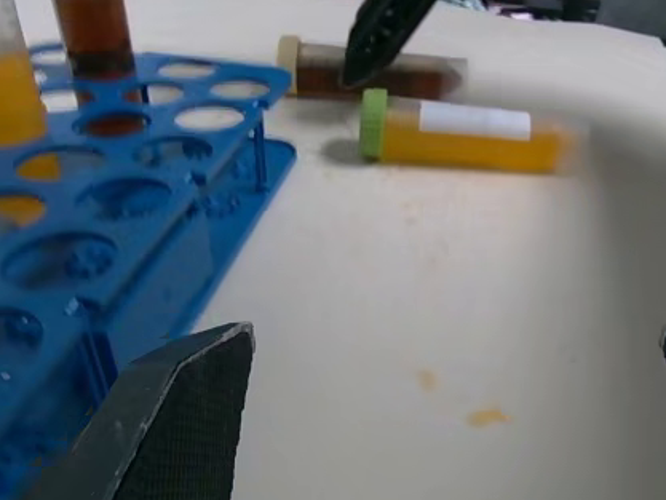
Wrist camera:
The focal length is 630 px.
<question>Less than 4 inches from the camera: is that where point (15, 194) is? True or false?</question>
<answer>False.</answer>
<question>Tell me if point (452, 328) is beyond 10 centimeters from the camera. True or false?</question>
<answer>True.</answer>
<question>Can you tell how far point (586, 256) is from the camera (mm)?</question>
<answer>The depth is 260 millimeters.</answer>
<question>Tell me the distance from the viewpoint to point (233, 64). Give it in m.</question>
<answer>About 0.321 meters.</answer>
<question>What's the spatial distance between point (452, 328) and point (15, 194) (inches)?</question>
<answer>Around 5.9 inches, point to point.</answer>
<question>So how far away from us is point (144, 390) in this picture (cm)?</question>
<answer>Roughly 7.2 centimeters from the viewpoint.</answer>
